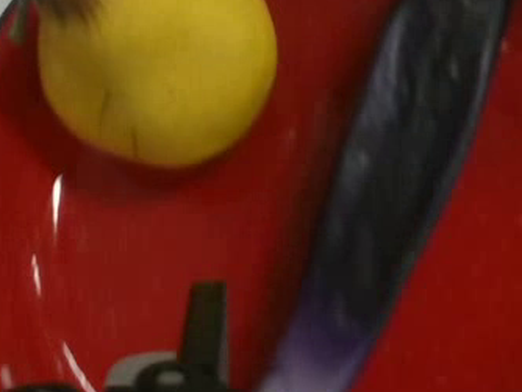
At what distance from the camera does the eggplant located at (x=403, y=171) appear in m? About 0.298 m.
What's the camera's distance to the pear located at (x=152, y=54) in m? About 0.281 m.
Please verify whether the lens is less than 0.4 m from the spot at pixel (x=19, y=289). Yes.
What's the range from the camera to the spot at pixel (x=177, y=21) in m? About 0.281 m.
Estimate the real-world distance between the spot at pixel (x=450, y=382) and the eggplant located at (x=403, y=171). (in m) About 0.069 m.
